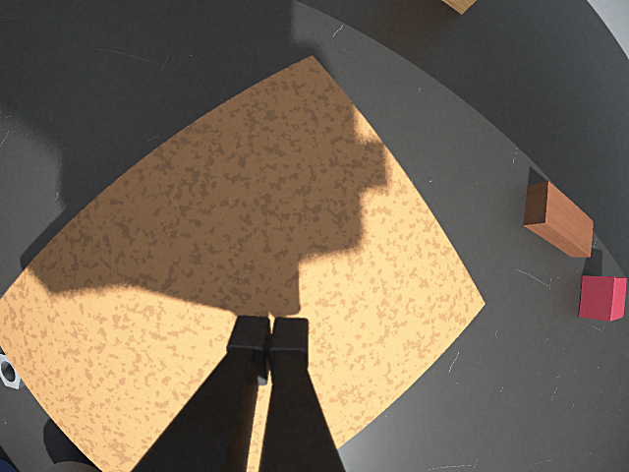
camera depth of the block @ x=557, y=219 (centimeters): 17
the point at x=434, y=55 vs the nut @ x=9, y=373 closest: nut @ x=9, y=373
far object the point at x=190, y=81 vs the point at x=210, y=183: point at x=190, y=81
the box @ x=230, y=248 distance to camera (centimeters): 10
measured depth of the point at x=246, y=133 (centimeters): 11
